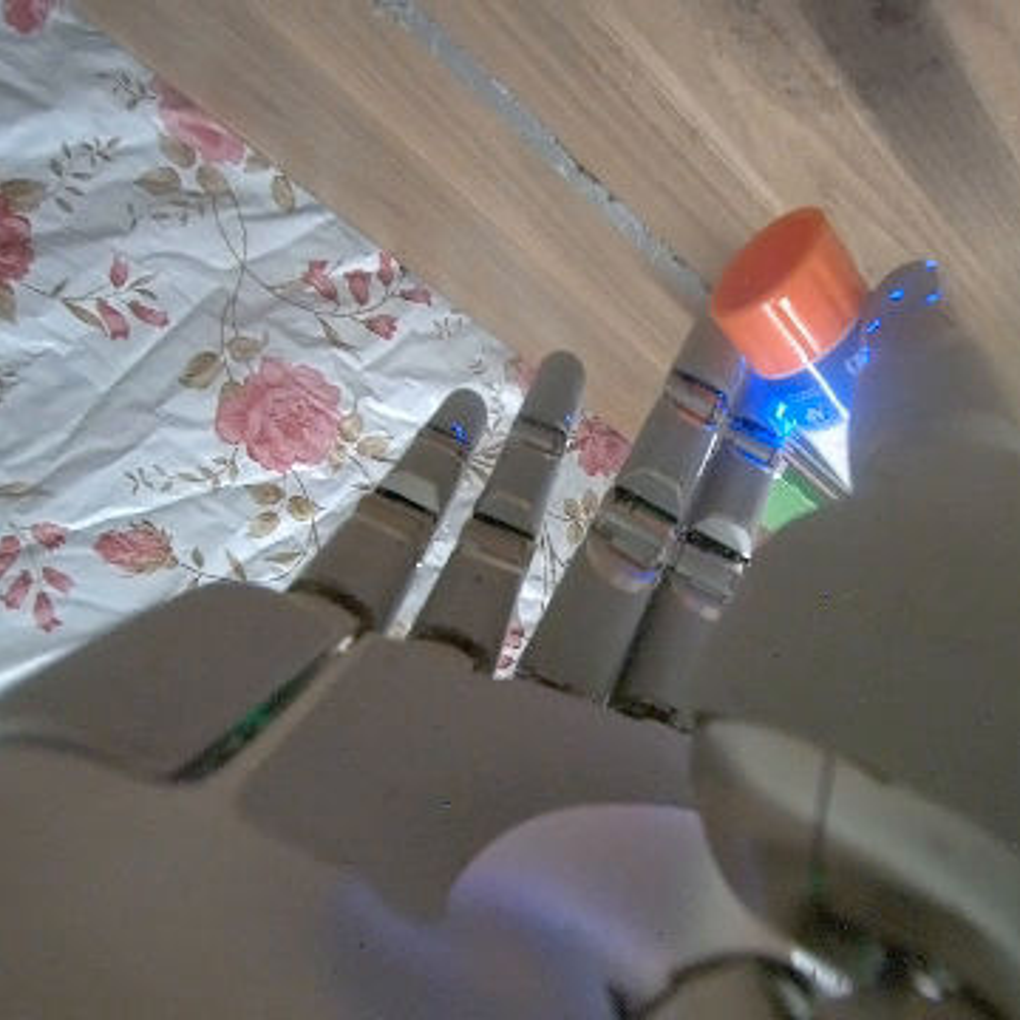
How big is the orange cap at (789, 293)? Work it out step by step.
True span ~ 2.6 cm
Opposite edges: (748, 241), (831, 345)
Span in pixels = sqrt((831 - 748)**2 + (345 - 241)**2) = 133 px
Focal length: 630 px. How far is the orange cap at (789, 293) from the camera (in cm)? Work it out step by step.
Depth = focal length * true span / span in pixels = 630 * 2.6 / 133 = 12.3 cm
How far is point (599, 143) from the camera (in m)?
0.26
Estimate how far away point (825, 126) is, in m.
0.20
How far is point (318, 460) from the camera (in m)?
0.49
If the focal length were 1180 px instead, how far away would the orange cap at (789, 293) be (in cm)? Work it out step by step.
Depth = focal length * true span / span in pixels = 1180 * 2.6 / 133 = 23.1 cm
